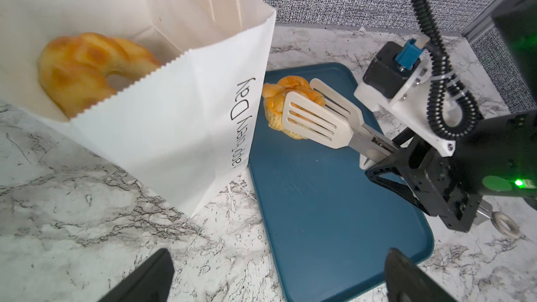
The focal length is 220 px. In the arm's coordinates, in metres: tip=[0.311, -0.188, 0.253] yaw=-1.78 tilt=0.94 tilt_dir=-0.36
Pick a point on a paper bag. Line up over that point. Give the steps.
Paper bag: at (165, 125)
Spot straight below the gripper: (240, 254)
Error right in the image: about -0.059 m
Error up in the image: about 0.063 m
Image right, in the arm's axes = (cos(yaw), sin(yaw)) = (cos(-1.78), sin(-1.78)) = (-0.208, -0.978)
Image up, in the arm's axes = (-sin(yaw), cos(yaw)) = (0.978, -0.208)
Move = error right * image right + error up * image up = -0.059 * (-0.208, -0.978) + 0.063 * (0.978, -0.208) = (0.074, 0.045) m
Goal = tip + move = (0.311, -0.188) + (0.074, 0.045) = (0.385, -0.143) m
Distance to move = sqrt(0.074^2 + 0.045^2) = 0.087 m
Lined up already (within 0.02 m)? 0.087 >= 0.02, so no
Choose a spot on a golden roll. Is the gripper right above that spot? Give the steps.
Golden roll: at (279, 102)
Spot straight below the gripper: (240, 254)
Error right in the image: about 0.032 m
Error up in the image: about 0.161 m
Image right, in the arm's axes = (cos(yaw), sin(yaw)) = (cos(-1.78), sin(-1.78)) = (-0.208, -0.978)
Image up, in the arm's axes = (-sin(yaw), cos(yaw)) = (0.978, -0.208)
Move = error right * image right + error up * image up = 0.032 * (-0.208, -0.978) + 0.161 * (0.978, -0.208) = (0.151, -0.065) m
Goal = tip + move = (0.311, -0.188) + (0.151, -0.065) = (0.462, -0.253) m
Distance to move = sqrt(0.151^2 + (-0.065)^2) = 0.164 m
Lined up (within 0.02 m)? 0.164 >= 0.02, so no
